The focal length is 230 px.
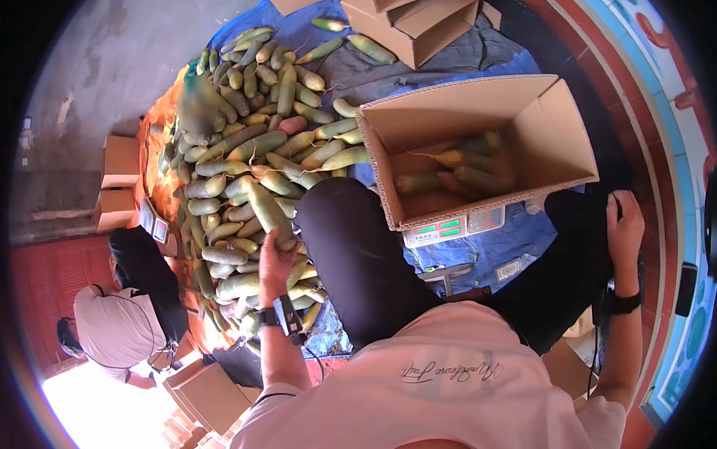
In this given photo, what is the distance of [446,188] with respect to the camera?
20.85 inches

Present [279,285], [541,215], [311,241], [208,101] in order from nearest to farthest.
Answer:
1. [311,241]
2. [279,285]
3. [541,215]
4. [208,101]

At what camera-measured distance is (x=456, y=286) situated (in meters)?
0.696

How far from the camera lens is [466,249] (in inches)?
27.25

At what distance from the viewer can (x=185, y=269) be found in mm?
986

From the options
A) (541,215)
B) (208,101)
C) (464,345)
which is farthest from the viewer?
(208,101)

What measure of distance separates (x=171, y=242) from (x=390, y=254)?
1.209m

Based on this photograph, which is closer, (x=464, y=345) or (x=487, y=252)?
(x=464, y=345)

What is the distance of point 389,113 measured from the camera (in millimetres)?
343

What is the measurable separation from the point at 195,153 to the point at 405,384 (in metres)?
0.862

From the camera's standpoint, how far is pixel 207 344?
1.032m

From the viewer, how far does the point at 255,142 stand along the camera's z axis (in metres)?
0.646

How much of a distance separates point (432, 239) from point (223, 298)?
0.739 m

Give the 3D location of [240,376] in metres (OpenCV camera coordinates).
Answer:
(-0.674, 0.849, 0.983)

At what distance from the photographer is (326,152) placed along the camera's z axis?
0.702 meters

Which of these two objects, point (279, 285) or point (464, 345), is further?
point (279, 285)

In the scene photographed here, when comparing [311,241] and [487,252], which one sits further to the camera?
[487,252]

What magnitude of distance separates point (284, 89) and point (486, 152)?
2.220 ft

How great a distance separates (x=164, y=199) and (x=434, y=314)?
1447 mm

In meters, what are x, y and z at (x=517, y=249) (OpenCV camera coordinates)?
(0.534, 0.085, 0.651)

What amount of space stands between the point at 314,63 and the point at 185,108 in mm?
685

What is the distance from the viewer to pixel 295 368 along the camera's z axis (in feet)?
1.152

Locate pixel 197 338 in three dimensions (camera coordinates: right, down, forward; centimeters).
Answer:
(-99.0, 69.2, 104.5)
